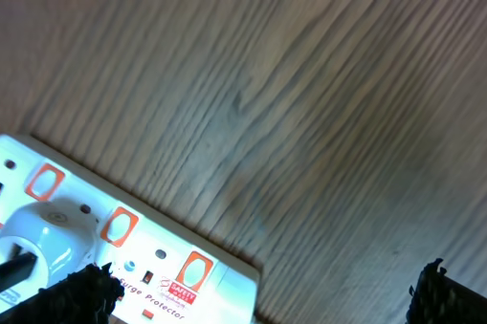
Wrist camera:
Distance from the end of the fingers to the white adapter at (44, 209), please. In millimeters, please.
143
